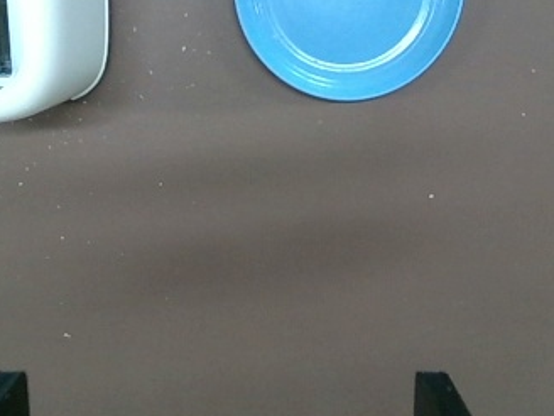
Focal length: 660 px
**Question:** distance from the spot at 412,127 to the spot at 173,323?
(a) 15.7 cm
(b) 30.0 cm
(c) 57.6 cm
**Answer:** (b) 30.0 cm

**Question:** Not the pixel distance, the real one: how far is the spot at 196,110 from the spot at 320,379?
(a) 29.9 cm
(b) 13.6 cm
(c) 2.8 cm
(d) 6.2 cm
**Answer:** (a) 29.9 cm

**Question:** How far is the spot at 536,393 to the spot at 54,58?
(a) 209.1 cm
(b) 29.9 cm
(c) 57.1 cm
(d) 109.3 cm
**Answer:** (c) 57.1 cm

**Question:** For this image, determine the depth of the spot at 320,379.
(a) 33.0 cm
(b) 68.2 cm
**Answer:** (b) 68.2 cm

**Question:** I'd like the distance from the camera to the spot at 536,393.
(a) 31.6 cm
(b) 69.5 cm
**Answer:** (b) 69.5 cm

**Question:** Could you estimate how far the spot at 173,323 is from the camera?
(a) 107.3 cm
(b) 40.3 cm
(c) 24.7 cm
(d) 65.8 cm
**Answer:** (d) 65.8 cm

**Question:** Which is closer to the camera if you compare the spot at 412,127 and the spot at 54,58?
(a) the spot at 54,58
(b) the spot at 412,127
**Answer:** (a) the spot at 54,58

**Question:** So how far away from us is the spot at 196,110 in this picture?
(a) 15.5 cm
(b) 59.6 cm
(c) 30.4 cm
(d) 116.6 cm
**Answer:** (b) 59.6 cm

